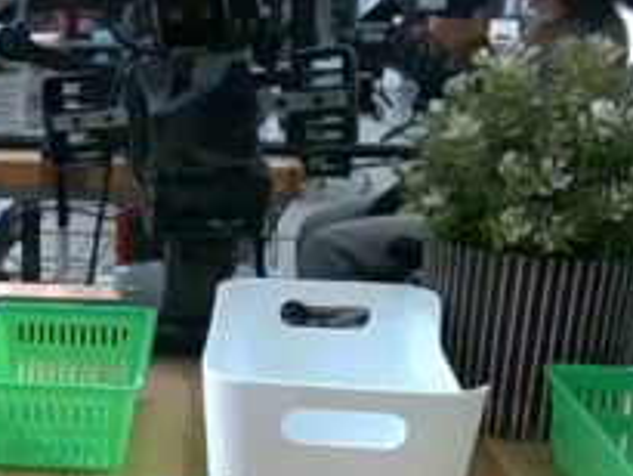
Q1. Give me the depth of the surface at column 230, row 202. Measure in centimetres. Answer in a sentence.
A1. The surface at column 230, row 202 is at a depth of 70.8 centimetres.

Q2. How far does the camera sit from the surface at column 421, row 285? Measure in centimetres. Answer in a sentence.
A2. Relative to the camera, the surface at column 421, row 285 sits at a depth of 67.8 centimetres.

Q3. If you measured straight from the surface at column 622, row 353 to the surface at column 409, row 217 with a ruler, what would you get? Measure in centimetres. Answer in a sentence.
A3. The straight-line distance between the surface at column 622, row 353 and the surface at column 409, row 217 is 16.1 centimetres.

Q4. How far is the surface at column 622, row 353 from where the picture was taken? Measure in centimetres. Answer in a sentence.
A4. The surface at column 622, row 353 appears at a camera distance of 64.3 centimetres.

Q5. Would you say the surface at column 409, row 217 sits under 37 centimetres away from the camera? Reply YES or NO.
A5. NO

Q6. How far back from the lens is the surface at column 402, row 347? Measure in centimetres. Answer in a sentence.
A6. The surface at column 402, row 347 sits 64.8 centimetres from the camera.

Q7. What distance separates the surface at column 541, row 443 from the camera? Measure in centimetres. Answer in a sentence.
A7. Seen from the camera, the surface at column 541, row 443 lies at a depth of 63.7 centimetres.

